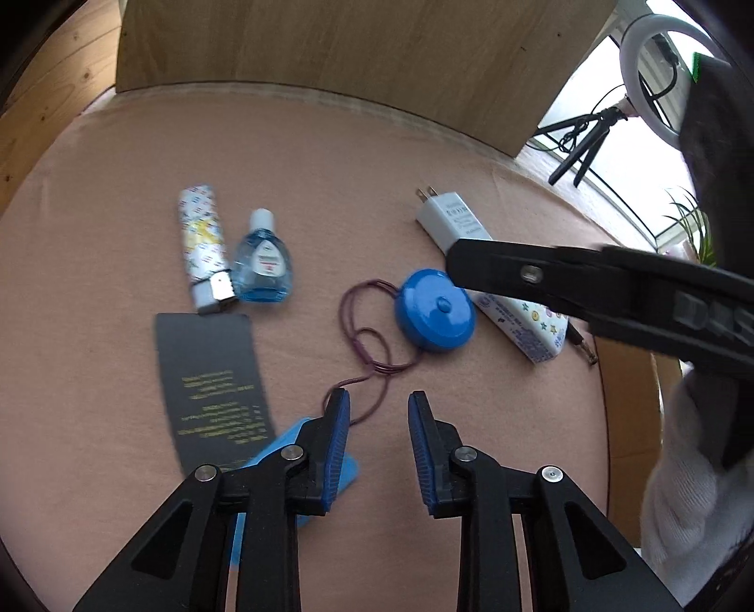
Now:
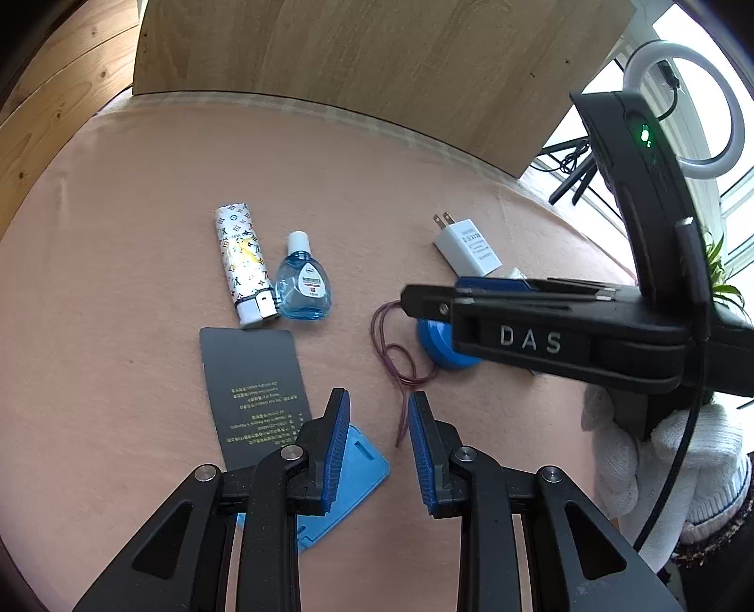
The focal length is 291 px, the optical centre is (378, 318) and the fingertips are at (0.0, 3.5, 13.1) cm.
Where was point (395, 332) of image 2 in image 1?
[368, 315]
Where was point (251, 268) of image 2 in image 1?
[209, 249]
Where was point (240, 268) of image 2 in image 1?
[196, 250]
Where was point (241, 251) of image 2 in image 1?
[200, 233]
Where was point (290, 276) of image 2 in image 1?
[247, 255]
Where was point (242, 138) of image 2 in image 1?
[217, 124]
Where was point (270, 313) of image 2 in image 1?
[226, 295]
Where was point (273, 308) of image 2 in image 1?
[230, 290]
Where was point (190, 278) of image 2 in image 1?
[155, 265]
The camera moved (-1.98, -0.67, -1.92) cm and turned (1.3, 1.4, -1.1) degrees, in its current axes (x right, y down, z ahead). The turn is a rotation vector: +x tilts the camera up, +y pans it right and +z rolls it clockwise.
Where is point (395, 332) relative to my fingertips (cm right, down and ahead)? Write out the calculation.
Match in image 1: (368, 315)
Lens distortion: small
Without the rotation = (368, 315) rotated by (-1.3, -1.4, 1.1) degrees = (361, 321)
Shift in x = 361 − 395 = -34 px
Pixels from centre = 361 − 378 = -17 px
Depth = (focal length × move right − pixels from centre × move ahead) / shift = (291 × (-1.98) − (-17) × (-1.92)) / (-34) = (-576.18 − 32.64) / (-34) = -608.82 / (-34) = 17.9 cm
Right of the camera = (x − centre x) × depth / focal length = (395 − 378) × 17.9 / 291 = 1.0 cm
Down from the camera = (y − centre y) × depth / focal length = (332 − 318) × 17.9 / 291 = 0.9 cm
From the fingertips = (right, down, depth) − fingertips = (1.0, 0.9, 17.9) − (0.0, 3.5, 13.1) = (1.0, -2.6, 4.8) cm
Between the fingers? no
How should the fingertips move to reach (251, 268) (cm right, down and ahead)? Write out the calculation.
Match in image 1: (209, 249)
Lens distortion: too large to triangulate
Depth ≈ 14.3 cm
Right of the camera ≈ -6.8 cm
Down from the camera ≈ -2.7 cm
From the fingertips = (right, down, depth) − fingertips = (-6.8, -2.7, 14.3) − (0.0, 3.5, 13.1) = (-6.8, -6.2, 1.2) cm
Between the fingers? no
